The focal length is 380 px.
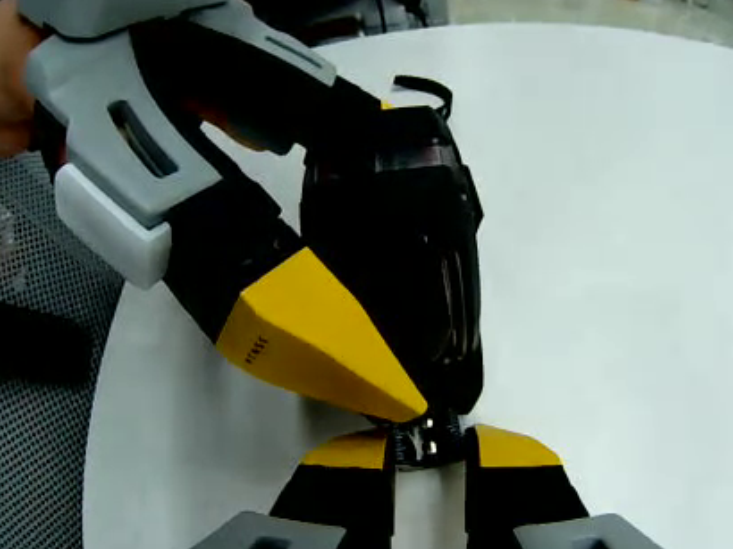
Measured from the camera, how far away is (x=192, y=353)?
0.174m

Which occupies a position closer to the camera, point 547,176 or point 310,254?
point 310,254

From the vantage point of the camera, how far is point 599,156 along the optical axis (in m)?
0.190

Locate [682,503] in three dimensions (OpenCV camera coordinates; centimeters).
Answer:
(11.2, 9.3, 8.6)

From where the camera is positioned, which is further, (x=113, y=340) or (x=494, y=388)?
(x=113, y=340)

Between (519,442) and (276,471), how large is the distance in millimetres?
97

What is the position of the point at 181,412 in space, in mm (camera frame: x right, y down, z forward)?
(-89, 65, 156)

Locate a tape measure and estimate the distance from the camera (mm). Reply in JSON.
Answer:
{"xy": [394, 226], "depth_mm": 84}

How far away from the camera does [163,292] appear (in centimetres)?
20.2

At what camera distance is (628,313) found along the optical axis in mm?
136

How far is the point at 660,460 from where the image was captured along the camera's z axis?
99 mm

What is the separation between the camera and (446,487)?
0.120 meters

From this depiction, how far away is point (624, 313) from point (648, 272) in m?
0.028

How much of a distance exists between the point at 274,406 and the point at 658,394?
0.158 m

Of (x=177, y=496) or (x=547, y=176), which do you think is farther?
(x=547, y=176)

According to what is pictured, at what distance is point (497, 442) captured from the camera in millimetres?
89

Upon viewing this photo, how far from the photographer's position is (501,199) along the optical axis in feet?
0.609
